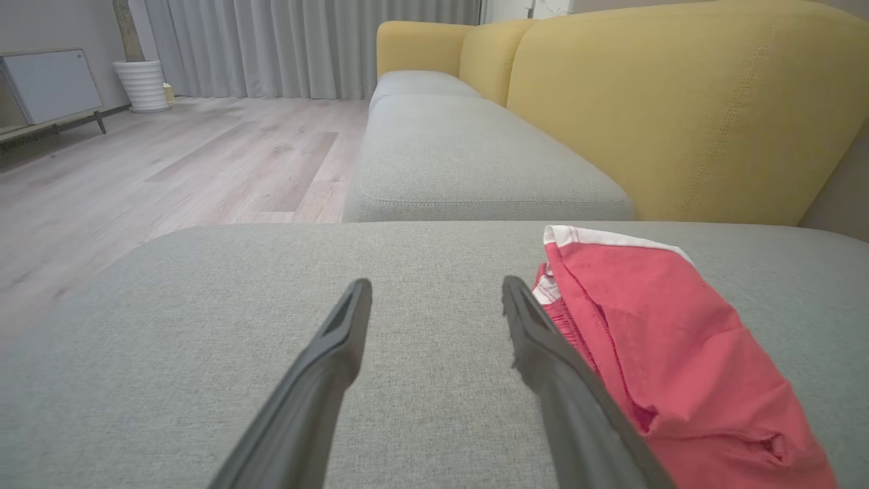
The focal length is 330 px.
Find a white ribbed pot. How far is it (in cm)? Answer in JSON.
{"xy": [140, 73], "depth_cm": 247.7}
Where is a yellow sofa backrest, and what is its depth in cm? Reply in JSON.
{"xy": [704, 96], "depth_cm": 53.4}
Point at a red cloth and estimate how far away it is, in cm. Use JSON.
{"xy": [701, 391], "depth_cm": 16.8}
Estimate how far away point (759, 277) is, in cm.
33.1
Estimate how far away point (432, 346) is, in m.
0.24
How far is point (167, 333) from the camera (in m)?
0.25
